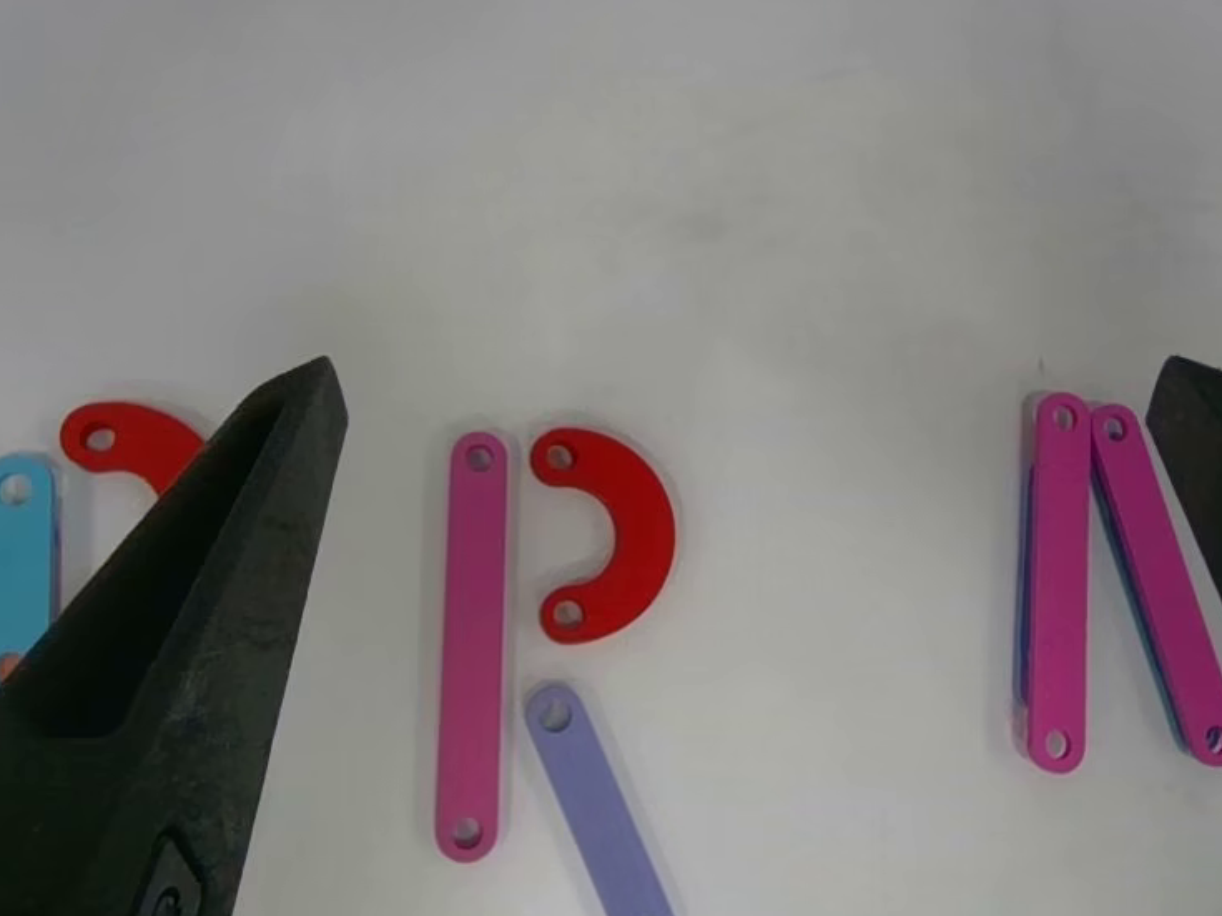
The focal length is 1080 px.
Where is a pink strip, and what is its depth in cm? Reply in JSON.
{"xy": [1174, 625], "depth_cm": 37.2}
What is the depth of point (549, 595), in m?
0.337
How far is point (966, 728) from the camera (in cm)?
35.8
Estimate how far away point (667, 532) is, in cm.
34.7
